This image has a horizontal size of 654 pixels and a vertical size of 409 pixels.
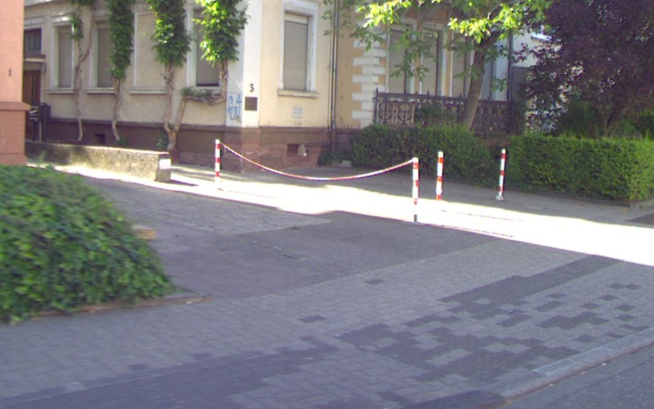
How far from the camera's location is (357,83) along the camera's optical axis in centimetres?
1816

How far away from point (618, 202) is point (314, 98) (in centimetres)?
745

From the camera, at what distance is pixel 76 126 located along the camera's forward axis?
20601 mm

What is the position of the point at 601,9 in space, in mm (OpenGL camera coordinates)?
(5176, 3578, -13916)

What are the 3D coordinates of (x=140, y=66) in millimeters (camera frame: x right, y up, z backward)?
(-4948, 3490, -18433)

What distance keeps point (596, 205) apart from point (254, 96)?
7.36 metres

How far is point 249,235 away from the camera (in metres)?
8.83

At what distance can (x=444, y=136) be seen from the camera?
16.0 m

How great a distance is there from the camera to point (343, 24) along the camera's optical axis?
14982 millimetres

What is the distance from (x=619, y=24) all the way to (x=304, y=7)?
7.33m

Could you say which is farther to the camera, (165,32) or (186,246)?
(165,32)

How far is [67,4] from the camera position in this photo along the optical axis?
67.2 feet

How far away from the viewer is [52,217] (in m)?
5.30

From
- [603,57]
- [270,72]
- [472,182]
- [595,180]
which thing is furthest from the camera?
[270,72]

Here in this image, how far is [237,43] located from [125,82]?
4532 mm

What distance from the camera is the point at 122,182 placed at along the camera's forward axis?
525 inches

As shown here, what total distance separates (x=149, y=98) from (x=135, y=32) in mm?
1793

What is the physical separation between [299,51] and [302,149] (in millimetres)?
2332

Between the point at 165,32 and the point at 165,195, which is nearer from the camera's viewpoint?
the point at 165,195

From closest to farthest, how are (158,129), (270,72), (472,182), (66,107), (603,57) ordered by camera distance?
(603,57)
(472,182)
(270,72)
(158,129)
(66,107)

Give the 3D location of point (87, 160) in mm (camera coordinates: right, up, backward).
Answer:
(-5415, 950, -15745)

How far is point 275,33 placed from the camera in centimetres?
1660
